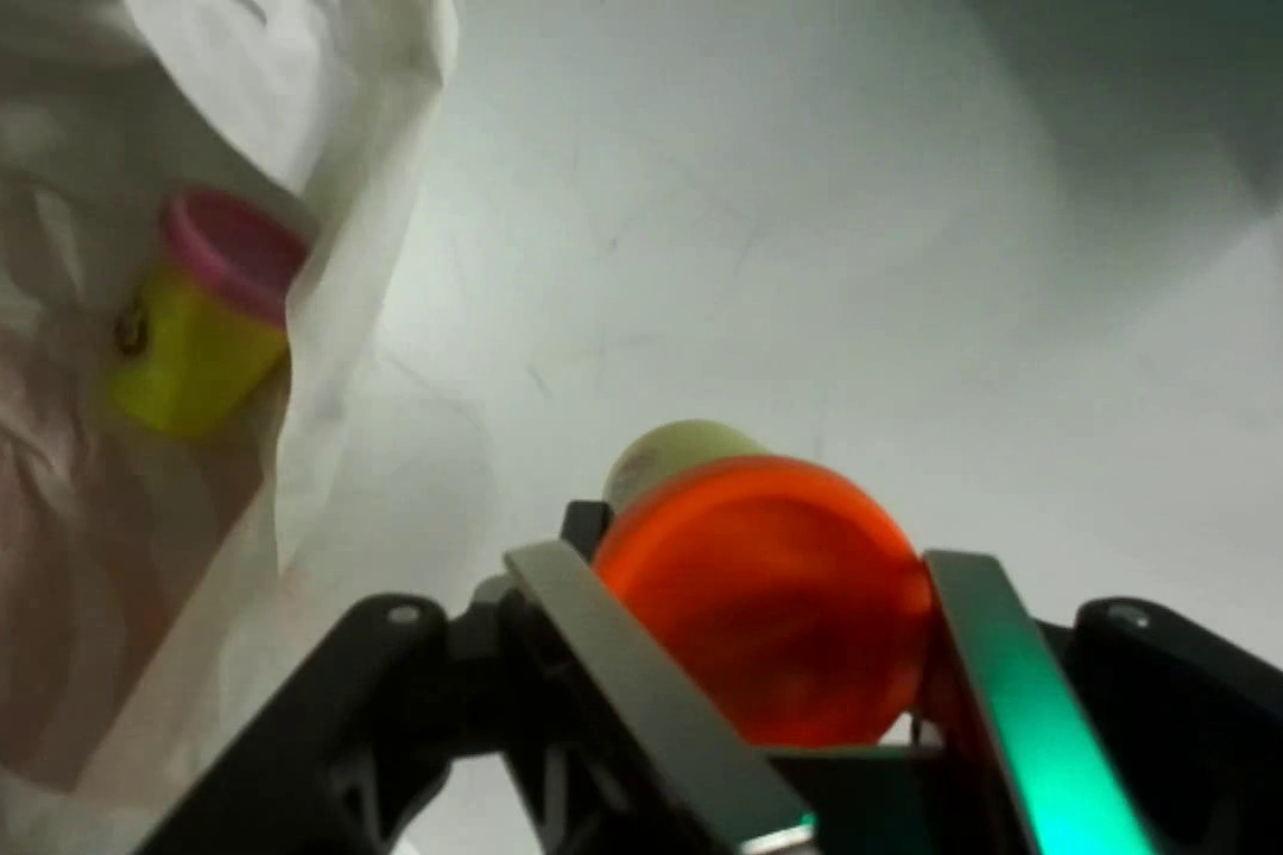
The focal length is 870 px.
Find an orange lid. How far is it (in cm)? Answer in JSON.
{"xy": [762, 565], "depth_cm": 12.8}
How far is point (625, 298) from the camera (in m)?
0.25
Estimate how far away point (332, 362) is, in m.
0.21
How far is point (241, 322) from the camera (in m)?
0.24
